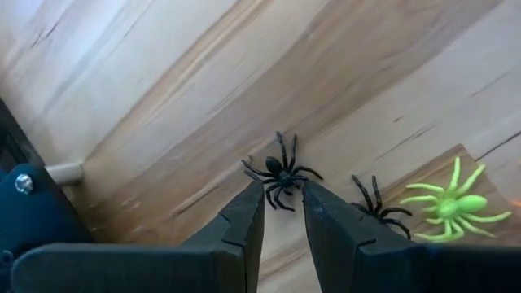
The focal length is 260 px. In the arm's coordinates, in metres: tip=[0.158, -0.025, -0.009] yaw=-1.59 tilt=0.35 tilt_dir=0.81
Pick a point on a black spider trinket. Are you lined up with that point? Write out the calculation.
Black spider trinket: pixel (280, 172)
Going straight down, the gripper lands at: (288, 191)
Error right in the picture ≈ -0.004 m
Error up in the picture ≈ 0.007 m
Picture right, in the arm's axes = (cos(yaw), sin(yaw)) = (cos(-1.59), sin(-1.59)) = (-0.019, -1.000)
Picture up, in the arm's axes = (-sin(yaw), cos(yaw)) = (1.000, -0.019)
Move = error right × picture right + error up × picture up = -0.004 × (-0.019, -1.000) + 0.007 × (1.000, -0.019) = (0.007, 0.004) m
Target = tip + move = (0.158, -0.025) + (0.007, 0.004) = (0.165, -0.021) m
Distance to move = √(0.007² + 0.004²) = 0.008 m
Lined up (within 0.02 m)? 0.008 < 0.02, so yes
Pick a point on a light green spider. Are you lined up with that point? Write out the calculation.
Light green spider: pixel (452, 203)
Going straight down, the gripper lands at: (288, 191)
Error right in the picture ≈ 0.061 m
Error up in the picture ≈ -0.001 m
Picture right, in the arm's axes = (cos(yaw), sin(yaw)) = (cos(-1.59), sin(-1.59)) = (-0.019, -1.000)
Picture up, in the arm's axes = (-sin(yaw), cos(yaw)) = (1.000, -0.019)
Move = error right × picture right + error up × picture up = 0.061 × (-0.019, -1.000) + (-0.001) × (1.000, -0.019) = (-0.002, -0.061) m
Target = tip + move = (0.158, -0.025) + (-0.002, -0.061) = (0.156, -0.086) m
Distance to move = √((-0.002)² + (-0.061)²) = 0.061 m
Lined up (within 0.02 m)? 0.061 ≥ 0.02, so no
